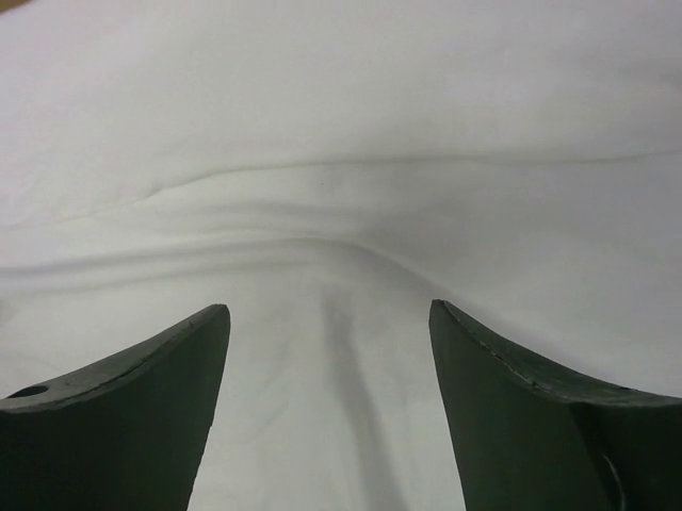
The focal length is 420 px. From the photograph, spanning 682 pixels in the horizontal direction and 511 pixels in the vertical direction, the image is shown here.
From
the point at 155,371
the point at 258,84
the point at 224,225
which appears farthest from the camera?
the point at 224,225

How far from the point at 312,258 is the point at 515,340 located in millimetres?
110

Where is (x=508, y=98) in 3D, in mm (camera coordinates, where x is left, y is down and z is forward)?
(-73, -71, 185)

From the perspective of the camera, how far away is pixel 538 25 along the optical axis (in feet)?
0.58

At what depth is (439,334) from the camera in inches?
5.40

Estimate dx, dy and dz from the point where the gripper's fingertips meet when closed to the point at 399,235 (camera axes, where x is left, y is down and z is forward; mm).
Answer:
(-33, -31, 60)

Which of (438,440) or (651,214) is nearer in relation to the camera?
(651,214)

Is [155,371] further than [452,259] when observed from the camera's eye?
No

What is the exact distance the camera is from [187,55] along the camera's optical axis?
0.692ft

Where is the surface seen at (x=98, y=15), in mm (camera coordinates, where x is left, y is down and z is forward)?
(127, -127, 216)

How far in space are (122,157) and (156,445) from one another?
0.19 meters

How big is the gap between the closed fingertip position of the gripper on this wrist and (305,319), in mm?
84

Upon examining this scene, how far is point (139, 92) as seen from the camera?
0.725 feet

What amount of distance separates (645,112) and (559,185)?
43 millimetres

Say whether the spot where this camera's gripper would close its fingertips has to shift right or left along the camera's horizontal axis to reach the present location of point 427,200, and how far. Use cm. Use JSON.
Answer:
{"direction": "right", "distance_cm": 4.6}

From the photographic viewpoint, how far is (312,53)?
0.20 metres

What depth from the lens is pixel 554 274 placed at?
0.650 ft

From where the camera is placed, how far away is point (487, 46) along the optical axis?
0.18 m

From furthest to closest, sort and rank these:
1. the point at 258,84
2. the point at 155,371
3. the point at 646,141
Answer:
the point at 258,84, the point at 646,141, the point at 155,371

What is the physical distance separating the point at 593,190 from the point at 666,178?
0.03 metres

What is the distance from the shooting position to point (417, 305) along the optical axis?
21.6cm

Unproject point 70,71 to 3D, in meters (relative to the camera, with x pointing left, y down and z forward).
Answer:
(0.148, -0.102, 0.227)

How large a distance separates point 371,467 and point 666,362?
0.16 meters

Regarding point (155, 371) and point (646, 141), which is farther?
point (646, 141)

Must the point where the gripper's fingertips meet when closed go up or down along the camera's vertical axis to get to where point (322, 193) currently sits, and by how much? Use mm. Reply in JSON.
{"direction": "up", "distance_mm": 52}

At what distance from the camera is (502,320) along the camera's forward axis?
208mm

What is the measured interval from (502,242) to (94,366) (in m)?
0.17
